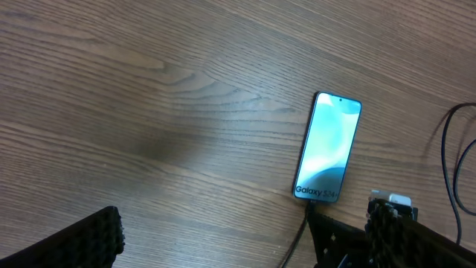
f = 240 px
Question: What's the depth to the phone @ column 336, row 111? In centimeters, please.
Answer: Approximately 34.4 cm

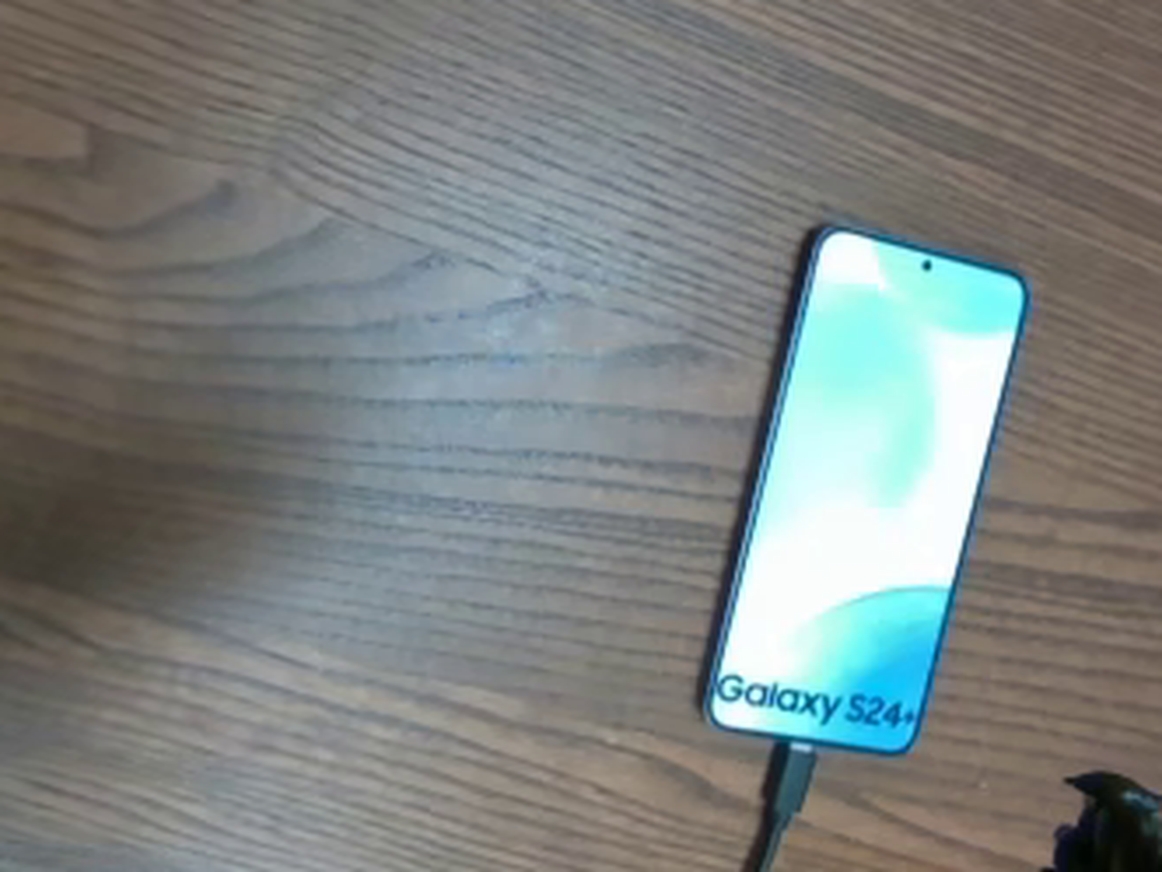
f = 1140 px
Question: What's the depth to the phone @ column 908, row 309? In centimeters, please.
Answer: Approximately 34.1 cm

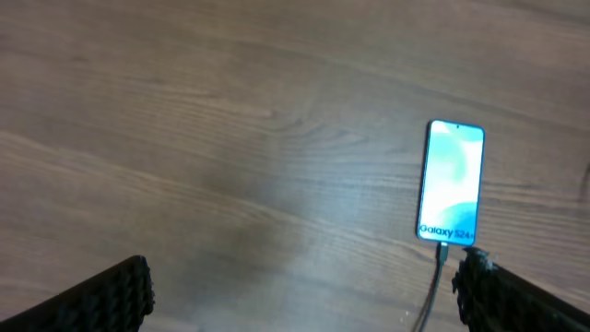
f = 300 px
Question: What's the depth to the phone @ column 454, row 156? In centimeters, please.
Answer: Approximately 38.7 cm

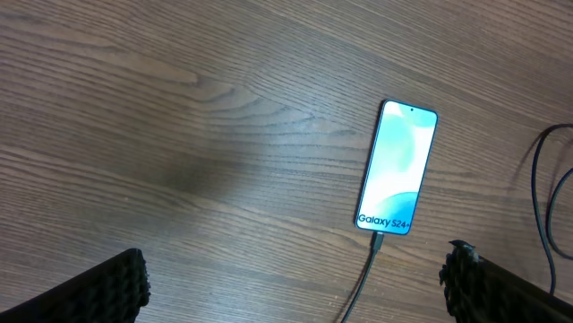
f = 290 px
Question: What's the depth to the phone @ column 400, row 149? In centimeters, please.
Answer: Approximately 34.5 cm

